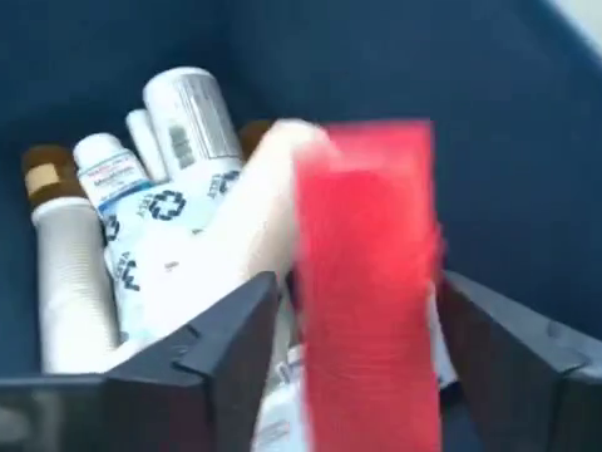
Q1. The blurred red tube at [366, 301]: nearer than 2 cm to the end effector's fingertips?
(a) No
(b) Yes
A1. b

